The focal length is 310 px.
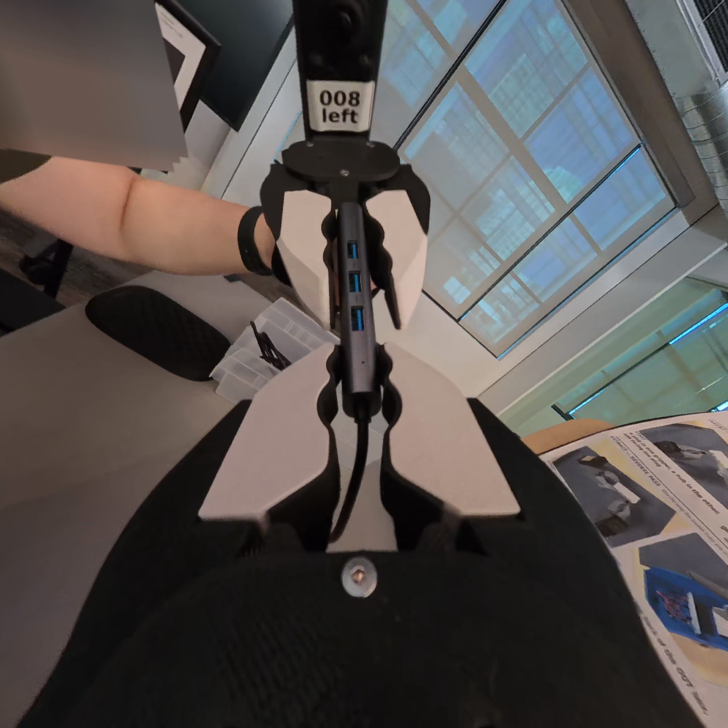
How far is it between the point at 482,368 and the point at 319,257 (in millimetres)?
3658

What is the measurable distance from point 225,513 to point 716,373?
571.2 cm

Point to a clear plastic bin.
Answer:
(256,362)

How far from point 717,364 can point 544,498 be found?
5.562 meters

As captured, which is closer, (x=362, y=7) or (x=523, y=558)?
(x=523, y=558)

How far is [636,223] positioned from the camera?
285.7cm

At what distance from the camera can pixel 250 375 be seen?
0.423 meters

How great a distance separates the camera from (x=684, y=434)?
400mm

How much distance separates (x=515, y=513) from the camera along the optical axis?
0.209 ft

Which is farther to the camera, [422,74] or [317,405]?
[422,74]

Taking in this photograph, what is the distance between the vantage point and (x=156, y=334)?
429 mm

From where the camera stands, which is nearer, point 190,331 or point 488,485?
point 488,485

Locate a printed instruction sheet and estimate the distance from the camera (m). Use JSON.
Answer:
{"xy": [650, 512], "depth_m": 0.347}

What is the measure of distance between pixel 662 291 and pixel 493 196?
1698 mm

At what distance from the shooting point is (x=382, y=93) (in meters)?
2.317

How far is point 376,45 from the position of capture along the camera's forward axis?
157 mm

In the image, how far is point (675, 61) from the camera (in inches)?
66.94

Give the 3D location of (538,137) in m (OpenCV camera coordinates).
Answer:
(1.424, -1.855, 2.497)

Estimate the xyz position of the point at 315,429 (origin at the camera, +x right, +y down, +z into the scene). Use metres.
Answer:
(-0.013, 0.018, 0.084)
